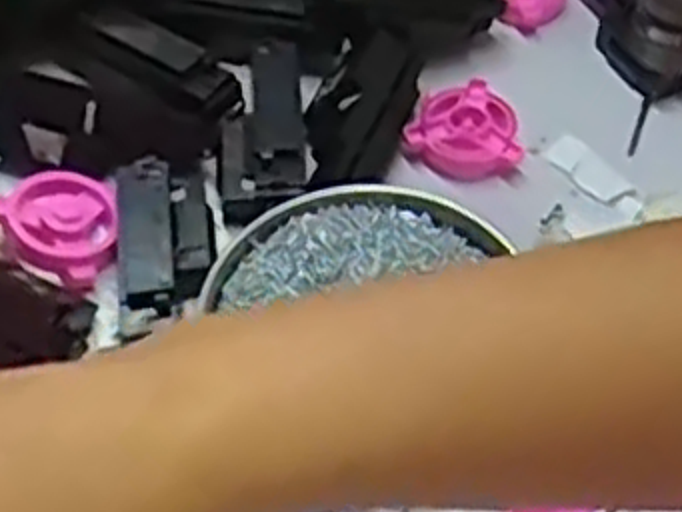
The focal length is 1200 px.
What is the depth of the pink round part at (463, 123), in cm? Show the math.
Edges: (403, 147), (524, 148)
True span ≈ 5.8 cm
Span in pixels = √((524 − 403)² + (148 − 147)²) = 121 px
Distance = focal length × true span ÷ span in pixels = 1200 × 5.8 ÷ 121 = 57.5 cm
